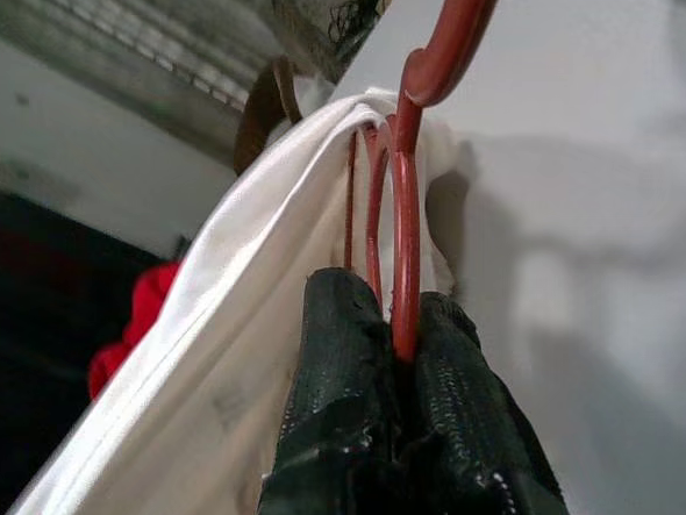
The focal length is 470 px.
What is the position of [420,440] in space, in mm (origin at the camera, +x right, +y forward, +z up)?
(10, 63, -25)

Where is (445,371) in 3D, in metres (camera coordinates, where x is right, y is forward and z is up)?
(0.015, 0.067, -0.016)

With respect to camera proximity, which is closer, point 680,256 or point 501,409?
point 501,409

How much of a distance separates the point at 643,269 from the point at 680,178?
31 millimetres

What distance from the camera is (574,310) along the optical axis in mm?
153

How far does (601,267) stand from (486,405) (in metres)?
0.111

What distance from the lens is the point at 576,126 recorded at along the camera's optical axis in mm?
190

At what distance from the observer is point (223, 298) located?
0.147 metres

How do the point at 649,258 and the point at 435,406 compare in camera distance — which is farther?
the point at 649,258

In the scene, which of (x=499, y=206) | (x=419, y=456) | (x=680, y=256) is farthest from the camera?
(x=499, y=206)

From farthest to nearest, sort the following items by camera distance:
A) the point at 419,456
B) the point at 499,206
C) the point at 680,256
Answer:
the point at 499,206, the point at 680,256, the point at 419,456

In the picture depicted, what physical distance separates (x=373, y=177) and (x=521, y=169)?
0.330 feet

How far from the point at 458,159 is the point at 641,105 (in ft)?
0.335

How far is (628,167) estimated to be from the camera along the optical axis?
0.525ft

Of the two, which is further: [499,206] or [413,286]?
[499,206]

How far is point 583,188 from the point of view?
17.4cm

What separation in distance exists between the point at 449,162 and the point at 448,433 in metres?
0.217

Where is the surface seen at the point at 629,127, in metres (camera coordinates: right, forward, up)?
(0.103, 0.167, 0.047)

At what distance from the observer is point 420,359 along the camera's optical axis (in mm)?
71

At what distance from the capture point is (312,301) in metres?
0.083

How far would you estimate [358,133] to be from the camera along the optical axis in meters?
0.157

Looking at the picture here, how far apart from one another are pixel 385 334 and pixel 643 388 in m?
0.090

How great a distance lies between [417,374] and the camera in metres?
0.070
